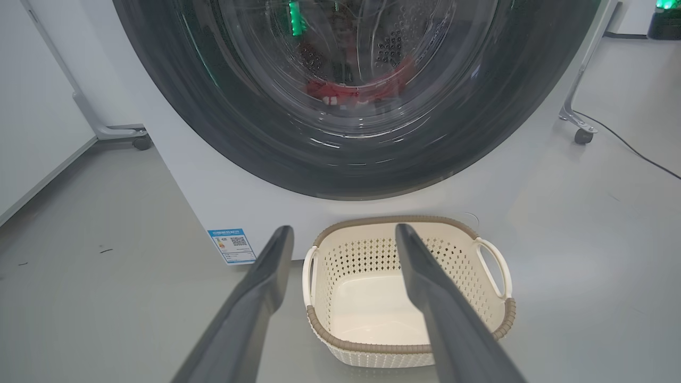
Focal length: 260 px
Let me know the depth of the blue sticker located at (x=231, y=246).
47.6 cm

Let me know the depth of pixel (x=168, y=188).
75.7 cm

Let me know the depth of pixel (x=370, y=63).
35.3 cm

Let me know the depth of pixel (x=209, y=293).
49.7 cm

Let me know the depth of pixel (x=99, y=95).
81.0 cm

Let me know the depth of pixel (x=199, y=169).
36.3 cm

